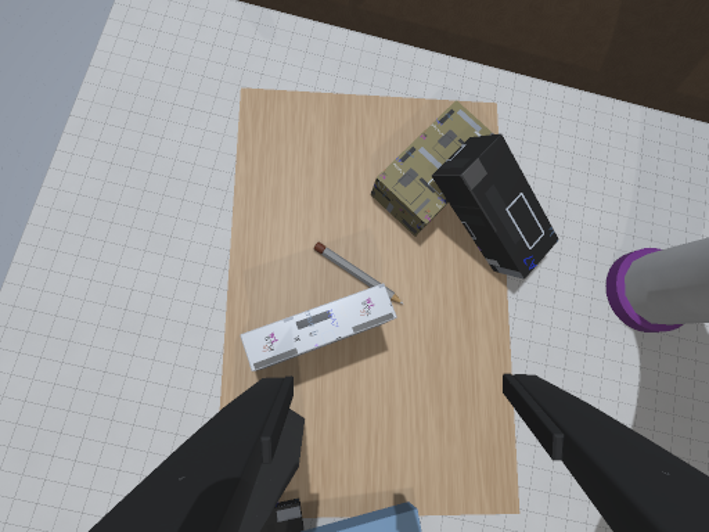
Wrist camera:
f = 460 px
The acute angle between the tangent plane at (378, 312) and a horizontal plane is 0 deg.
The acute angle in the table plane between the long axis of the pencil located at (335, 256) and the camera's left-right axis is 33 deg.
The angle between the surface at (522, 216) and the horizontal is 30 deg.
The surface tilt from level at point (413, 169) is 0 deg.
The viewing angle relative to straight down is 12 deg.
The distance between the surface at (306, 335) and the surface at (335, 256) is 12cm.
